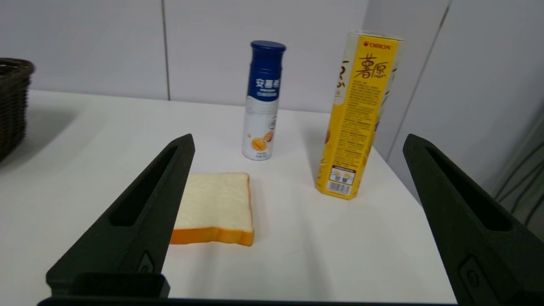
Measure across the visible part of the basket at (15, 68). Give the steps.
Physical span ≈ 12.4 cm
Opposite edges: (17, 59), (17, 145)
Apparent span = 145 − 59 = 86 px
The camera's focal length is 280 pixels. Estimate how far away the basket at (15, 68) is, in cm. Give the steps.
Distance = focal length × physical span ÷ apparent span = 280 × 12.4 ÷ 86 = 40.4 cm
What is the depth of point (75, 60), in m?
0.576
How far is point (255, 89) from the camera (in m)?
0.378
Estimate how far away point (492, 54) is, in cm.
63.6
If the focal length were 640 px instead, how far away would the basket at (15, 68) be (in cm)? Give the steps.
Distance = focal length × physical span ÷ apparent span = 640 × 12.4 ÷ 86 = 92.3 cm
